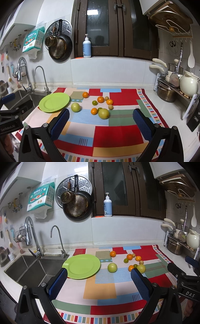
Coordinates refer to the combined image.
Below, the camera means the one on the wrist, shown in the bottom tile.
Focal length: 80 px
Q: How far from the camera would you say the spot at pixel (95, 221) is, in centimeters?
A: Roughly 53.7 cm.
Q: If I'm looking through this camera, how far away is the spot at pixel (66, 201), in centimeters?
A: Roughly 39.2 cm.
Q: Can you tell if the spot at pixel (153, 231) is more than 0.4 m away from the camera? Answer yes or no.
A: Yes.
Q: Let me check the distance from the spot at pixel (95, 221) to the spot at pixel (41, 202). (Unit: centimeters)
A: Roughly 42.6 cm.
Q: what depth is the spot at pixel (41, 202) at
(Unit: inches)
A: Roughly 13.7 in.
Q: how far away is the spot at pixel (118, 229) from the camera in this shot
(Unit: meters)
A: Roughly 0.561 m.
